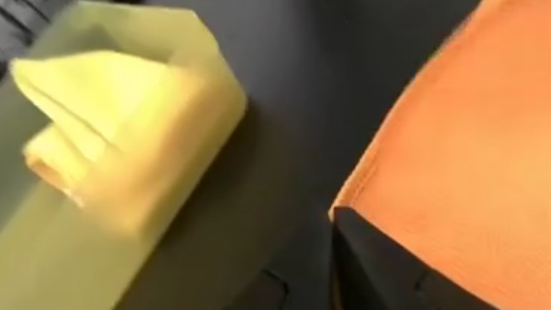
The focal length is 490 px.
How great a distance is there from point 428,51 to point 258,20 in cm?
14.4

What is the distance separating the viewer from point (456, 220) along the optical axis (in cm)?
18.7

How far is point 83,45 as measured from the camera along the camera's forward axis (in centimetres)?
38.2

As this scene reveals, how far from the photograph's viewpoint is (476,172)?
0.19m

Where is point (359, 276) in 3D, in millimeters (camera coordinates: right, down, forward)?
(13, 19, 78)

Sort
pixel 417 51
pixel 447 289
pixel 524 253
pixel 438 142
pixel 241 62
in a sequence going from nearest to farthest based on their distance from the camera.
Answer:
pixel 447 289
pixel 524 253
pixel 438 142
pixel 417 51
pixel 241 62

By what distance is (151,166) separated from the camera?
0.881 ft

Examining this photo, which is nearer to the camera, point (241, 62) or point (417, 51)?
point (417, 51)

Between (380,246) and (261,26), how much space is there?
0.934 feet

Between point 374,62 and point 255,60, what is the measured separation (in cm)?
9.2

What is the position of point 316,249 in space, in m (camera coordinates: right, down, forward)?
(0.007, 0.016, 0.082)

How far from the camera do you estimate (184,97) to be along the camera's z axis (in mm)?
271

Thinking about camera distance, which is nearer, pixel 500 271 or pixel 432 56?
pixel 500 271

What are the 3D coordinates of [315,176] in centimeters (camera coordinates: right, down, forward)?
(2.0, 1.1, 24.7)

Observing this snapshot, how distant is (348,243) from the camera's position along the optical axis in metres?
0.09

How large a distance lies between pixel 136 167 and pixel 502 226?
18.0 cm

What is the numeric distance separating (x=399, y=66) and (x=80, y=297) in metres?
0.21

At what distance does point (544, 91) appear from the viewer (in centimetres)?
19.7

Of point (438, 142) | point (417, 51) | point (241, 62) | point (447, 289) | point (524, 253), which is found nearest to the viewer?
point (447, 289)

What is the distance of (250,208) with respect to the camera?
0.848 feet

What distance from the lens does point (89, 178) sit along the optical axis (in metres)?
0.24

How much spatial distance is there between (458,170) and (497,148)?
0.02 meters

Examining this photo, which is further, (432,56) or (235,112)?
(235,112)
